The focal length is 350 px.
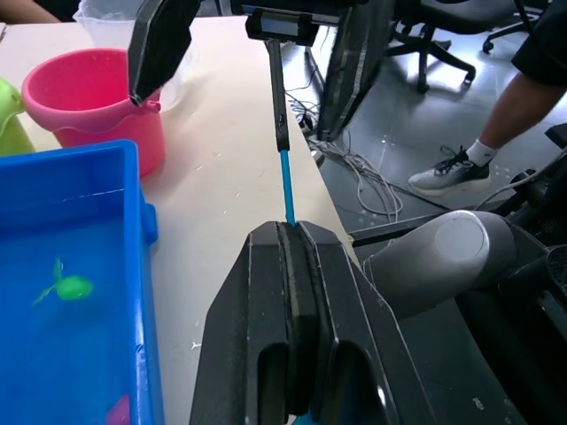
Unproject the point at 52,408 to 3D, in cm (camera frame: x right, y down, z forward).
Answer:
(-13.9, 11.9, 20.8)

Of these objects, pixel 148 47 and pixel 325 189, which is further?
pixel 325 189

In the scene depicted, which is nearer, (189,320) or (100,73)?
(189,320)

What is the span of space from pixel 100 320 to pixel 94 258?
5.8 centimetres

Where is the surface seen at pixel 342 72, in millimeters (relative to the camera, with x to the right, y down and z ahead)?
(21, -49, 120)

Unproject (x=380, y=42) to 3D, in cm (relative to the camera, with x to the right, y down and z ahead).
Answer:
(3.5, -6.0, 12.2)

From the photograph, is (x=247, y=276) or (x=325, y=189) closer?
(x=247, y=276)

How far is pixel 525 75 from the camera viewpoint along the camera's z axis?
0.965m

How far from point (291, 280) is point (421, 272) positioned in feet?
1.244

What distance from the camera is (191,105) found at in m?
0.454

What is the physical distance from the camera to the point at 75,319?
0.800 ft

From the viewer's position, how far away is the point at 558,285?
29.7 cm

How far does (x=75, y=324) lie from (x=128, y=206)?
0.092 meters

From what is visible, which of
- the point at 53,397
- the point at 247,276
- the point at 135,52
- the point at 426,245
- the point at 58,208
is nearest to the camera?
the point at 247,276

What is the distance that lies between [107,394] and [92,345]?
3.6 centimetres

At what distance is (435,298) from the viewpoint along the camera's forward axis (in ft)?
1.353

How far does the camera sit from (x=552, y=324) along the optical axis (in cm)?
30.9

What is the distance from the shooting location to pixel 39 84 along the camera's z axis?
30.4 cm

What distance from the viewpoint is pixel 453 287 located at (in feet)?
1.284

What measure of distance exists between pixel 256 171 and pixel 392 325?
0.324 m

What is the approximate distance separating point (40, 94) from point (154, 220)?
15.0 cm

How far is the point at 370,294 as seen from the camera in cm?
6.6

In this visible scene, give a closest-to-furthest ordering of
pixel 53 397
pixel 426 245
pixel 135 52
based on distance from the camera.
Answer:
pixel 135 52 < pixel 53 397 < pixel 426 245
